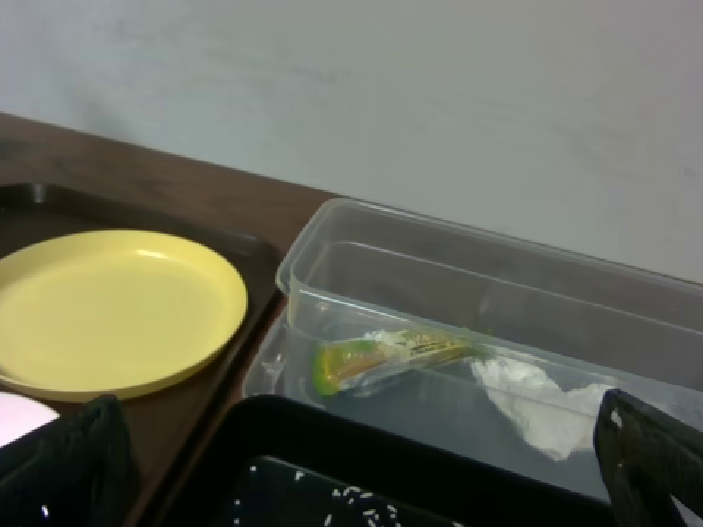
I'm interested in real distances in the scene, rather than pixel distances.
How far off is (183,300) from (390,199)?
1.055 feet

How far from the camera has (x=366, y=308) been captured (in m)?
0.256

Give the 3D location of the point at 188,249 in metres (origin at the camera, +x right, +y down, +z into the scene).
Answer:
(-0.141, -0.012, 0.411)

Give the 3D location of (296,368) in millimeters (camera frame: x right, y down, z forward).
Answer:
(-35, 67, 307)

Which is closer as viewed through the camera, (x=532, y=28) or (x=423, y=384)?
(x=423, y=384)

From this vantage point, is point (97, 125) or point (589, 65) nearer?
point (589, 65)

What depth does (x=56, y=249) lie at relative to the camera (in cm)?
37.8

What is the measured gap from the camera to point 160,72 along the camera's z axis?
1.947 ft

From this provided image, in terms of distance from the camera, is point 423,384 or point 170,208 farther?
point 170,208

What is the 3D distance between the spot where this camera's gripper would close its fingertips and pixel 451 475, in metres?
0.183

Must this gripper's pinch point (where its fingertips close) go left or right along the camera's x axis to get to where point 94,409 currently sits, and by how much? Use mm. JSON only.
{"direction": "left", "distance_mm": 48}

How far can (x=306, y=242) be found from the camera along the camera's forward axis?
0.958 feet

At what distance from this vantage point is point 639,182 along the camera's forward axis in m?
0.543

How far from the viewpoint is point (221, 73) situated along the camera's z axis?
22.80 inches

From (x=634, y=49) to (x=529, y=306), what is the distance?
316 millimetres

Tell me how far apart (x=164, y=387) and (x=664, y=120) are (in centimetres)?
55.4

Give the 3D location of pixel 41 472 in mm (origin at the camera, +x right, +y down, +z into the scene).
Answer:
(-48, 33, 73)

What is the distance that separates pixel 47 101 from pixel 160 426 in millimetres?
573

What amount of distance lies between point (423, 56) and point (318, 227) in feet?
1.036

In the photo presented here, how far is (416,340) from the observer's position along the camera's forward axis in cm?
26.1

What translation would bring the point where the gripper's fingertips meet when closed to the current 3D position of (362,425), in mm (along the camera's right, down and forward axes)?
(6, 53, 161)

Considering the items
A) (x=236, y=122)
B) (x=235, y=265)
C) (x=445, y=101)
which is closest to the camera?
(x=235, y=265)

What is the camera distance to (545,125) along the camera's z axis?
53.4cm

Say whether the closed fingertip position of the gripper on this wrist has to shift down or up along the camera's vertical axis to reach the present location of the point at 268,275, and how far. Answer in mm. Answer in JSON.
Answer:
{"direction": "up", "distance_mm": 23}

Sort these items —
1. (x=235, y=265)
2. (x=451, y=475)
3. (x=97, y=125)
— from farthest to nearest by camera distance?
(x=97, y=125) → (x=235, y=265) → (x=451, y=475)

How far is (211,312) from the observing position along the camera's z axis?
36.4 centimetres

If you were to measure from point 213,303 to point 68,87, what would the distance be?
456mm
